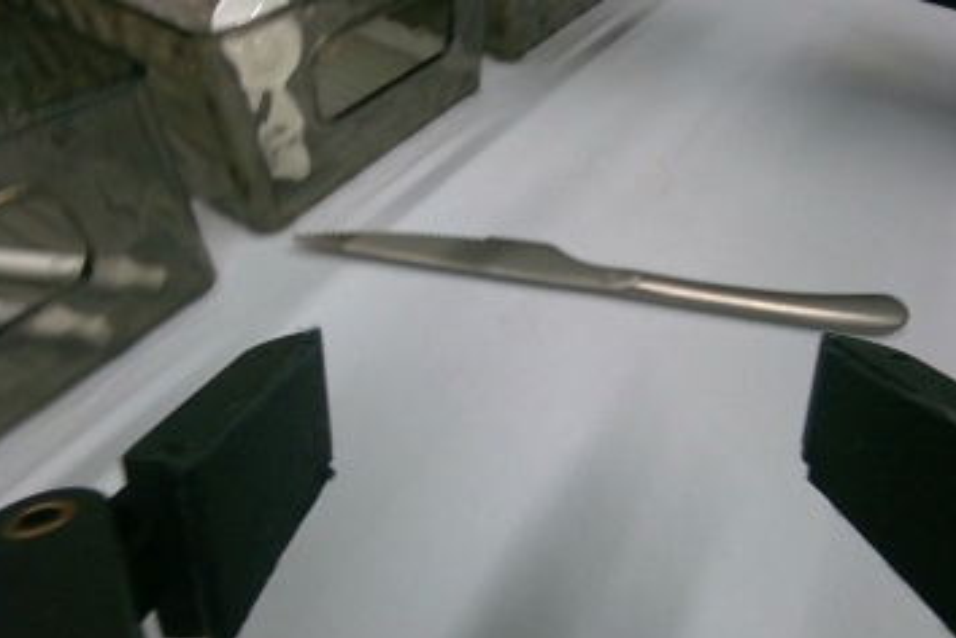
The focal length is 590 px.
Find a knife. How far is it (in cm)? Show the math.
Position in the image: (530, 263)
Endpoints: (323, 232), (905, 320)
Size in the image = sqrt((905 - 323)^2 + (320 - 232)^2) = 589 px
True size: about 22.4 cm
Distance from the camera = focal length * true size / size in the image = 590 * 22.4 / 589 = 22.4 cm
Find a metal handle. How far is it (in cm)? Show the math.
Position in the image: (846, 314)
Endpoints: (630, 294), (907, 317)
Size in the image = sqrt((907 - 630)^2 + (317 - 294)^2) = 278 px
True size: about 10.8 cm
Distance from the camera = focal length * true size / size in the image = 590 * 10.8 / 278 = 22.9 cm
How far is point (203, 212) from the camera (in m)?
0.226
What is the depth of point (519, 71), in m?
0.321
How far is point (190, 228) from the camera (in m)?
0.183
